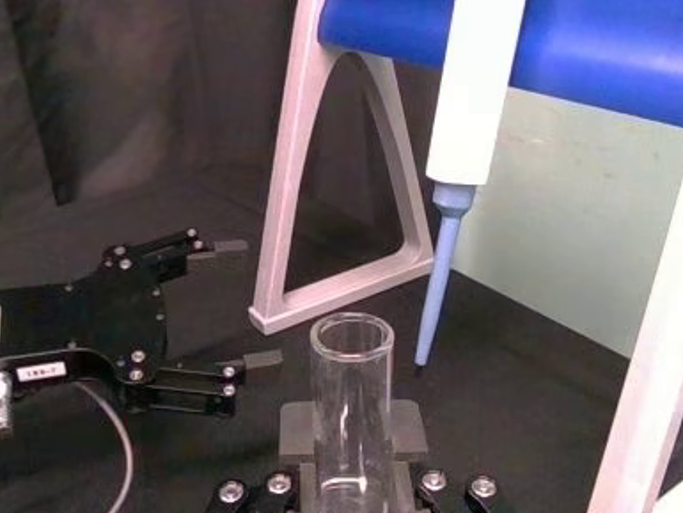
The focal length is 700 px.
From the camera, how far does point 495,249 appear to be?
957 millimetres

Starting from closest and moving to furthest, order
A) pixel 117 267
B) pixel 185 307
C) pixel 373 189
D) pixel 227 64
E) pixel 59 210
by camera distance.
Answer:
pixel 117 267 → pixel 185 307 → pixel 59 210 → pixel 227 64 → pixel 373 189

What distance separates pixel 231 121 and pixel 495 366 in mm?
462

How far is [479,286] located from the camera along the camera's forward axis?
1.853 feet

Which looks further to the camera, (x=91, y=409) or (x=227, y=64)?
(x=227, y=64)

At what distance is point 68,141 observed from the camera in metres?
0.712

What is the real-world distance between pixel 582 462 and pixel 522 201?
1.718ft

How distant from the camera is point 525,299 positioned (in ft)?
3.095

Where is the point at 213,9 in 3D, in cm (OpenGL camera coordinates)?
(-13.9, 26.8, -73.2)

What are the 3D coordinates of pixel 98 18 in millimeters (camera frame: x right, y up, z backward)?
(-247, 241, -677)

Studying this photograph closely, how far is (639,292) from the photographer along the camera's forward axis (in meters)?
0.804

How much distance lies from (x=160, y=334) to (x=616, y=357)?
0.316m

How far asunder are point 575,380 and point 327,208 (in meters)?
0.304

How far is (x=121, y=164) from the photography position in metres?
0.761

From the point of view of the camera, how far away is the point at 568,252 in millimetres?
863

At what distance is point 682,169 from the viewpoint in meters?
0.712

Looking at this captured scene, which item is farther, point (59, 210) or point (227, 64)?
point (227, 64)

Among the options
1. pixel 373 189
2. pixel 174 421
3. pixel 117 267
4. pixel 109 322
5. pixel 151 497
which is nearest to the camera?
pixel 109 322

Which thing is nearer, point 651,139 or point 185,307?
point 185,307

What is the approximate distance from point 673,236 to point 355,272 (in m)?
0.330

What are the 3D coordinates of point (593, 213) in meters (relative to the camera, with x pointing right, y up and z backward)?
(0.286, 0.050, -0.814)

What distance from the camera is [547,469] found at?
15.94 inches

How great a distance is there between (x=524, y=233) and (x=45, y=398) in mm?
636
